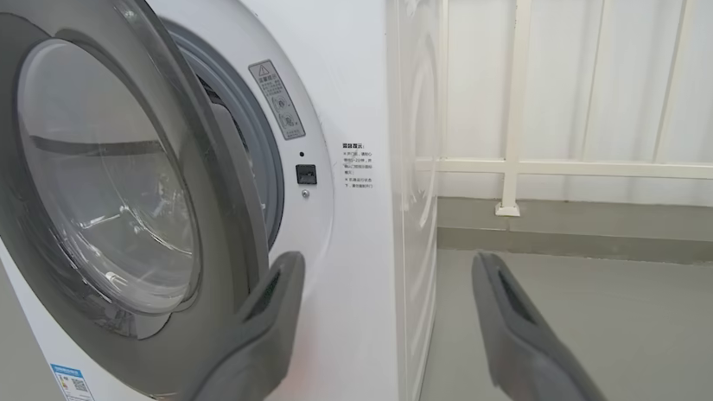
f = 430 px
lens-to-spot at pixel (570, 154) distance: 1189 millimeters
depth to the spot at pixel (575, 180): 1257 millimeters
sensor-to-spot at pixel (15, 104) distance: 478 millimeters
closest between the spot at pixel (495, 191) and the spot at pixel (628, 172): the spot at pixel (628, 172)
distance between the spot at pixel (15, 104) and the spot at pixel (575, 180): 1304 millimeters
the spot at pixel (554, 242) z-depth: 1137 millimeters
